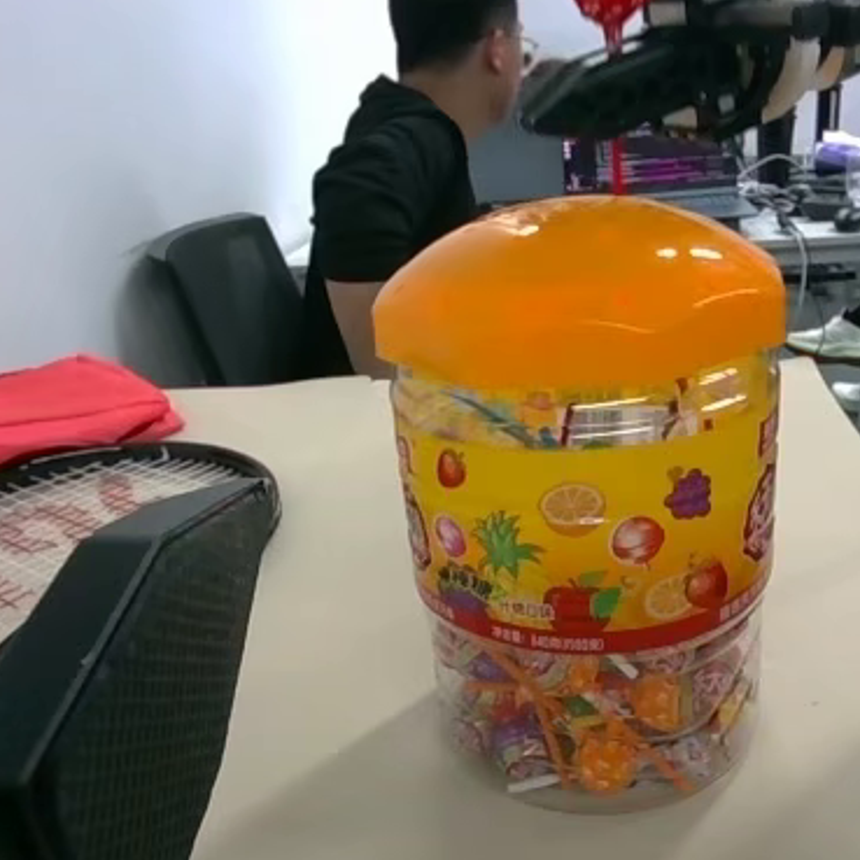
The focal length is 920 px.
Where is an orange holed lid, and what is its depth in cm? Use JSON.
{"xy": [558, 292], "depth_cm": 26.4}
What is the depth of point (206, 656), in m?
0.081
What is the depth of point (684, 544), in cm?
27.7
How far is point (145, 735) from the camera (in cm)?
6.9
